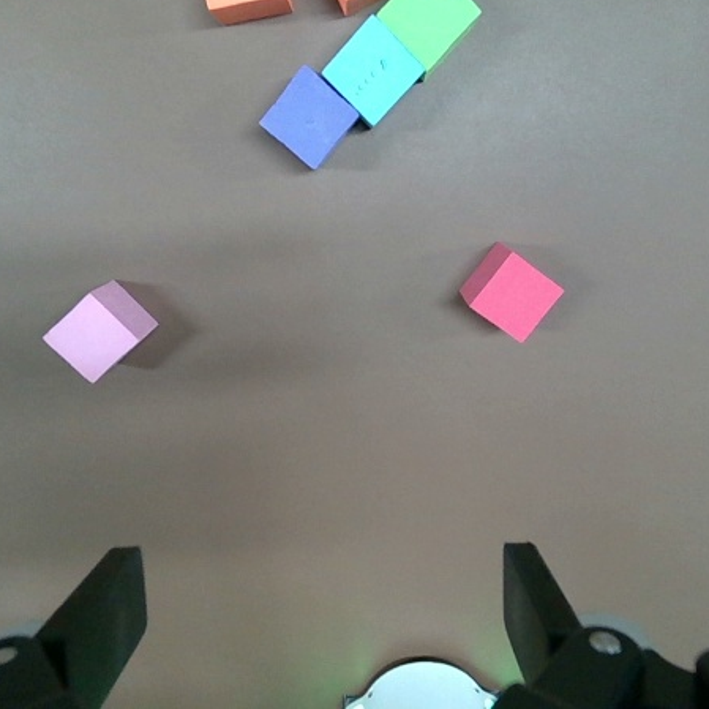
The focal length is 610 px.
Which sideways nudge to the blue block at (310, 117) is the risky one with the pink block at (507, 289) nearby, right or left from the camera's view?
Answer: right
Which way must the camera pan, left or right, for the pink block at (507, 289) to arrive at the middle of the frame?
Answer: right
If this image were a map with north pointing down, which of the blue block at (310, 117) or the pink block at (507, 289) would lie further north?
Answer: the pink block
